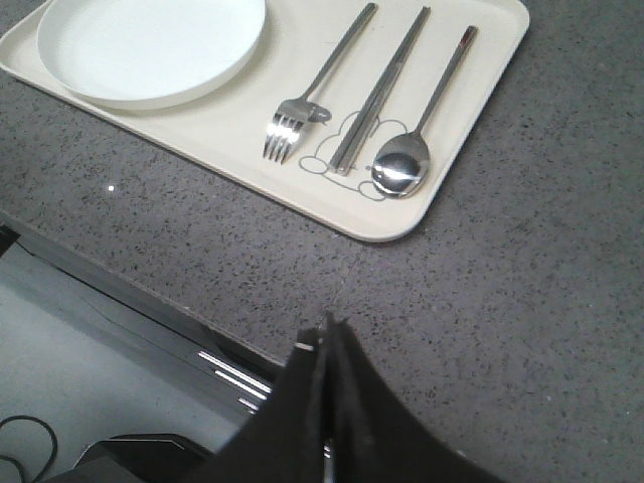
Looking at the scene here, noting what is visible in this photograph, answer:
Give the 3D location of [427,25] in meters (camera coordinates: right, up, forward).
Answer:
(0.090, 0.169, 0.414)

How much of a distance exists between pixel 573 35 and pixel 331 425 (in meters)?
0.418

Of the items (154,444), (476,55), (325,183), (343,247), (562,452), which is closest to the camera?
(562,452)

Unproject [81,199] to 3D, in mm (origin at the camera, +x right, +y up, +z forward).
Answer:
(-164, 21, 344)

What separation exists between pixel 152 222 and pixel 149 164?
5.0 centimetres

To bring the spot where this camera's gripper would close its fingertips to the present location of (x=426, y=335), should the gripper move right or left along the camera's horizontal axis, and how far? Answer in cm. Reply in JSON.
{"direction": "right", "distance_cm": 5.9}

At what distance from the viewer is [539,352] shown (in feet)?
0.918

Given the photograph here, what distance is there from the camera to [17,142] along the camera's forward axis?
1.221 feet

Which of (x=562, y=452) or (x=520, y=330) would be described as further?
(x=520, y=330)

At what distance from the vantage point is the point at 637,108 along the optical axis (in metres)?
0.363

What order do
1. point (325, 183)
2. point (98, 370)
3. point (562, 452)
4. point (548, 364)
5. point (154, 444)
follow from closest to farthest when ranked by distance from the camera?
point (562, 452), point (548, 364), point (325, 183), point (154, 444), point (98, 370)

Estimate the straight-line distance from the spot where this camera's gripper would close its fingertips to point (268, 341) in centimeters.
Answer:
18.0

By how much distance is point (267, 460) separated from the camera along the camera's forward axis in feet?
0.215

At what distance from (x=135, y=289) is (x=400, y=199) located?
0.594 feet

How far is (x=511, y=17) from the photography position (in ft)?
1.346

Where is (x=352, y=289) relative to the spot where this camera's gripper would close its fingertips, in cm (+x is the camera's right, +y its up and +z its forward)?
(1.8, -0.5, 18.8)

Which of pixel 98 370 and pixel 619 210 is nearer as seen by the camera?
pixel 619 210

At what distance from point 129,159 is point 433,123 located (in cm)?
22.2

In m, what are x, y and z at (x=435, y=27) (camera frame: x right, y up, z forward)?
(0.096, 0.167, 0.412)

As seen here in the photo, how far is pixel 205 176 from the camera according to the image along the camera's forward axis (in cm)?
35.1

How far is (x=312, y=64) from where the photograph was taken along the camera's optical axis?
0.395 metres

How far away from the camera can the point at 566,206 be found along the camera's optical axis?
1.066 feet

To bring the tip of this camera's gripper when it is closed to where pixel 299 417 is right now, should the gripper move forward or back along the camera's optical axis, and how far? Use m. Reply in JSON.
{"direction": "back", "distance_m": 0.040}

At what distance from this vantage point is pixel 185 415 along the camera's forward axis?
1.166 meters

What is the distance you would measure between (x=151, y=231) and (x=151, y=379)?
3.268 feet

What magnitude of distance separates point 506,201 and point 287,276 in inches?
6.01
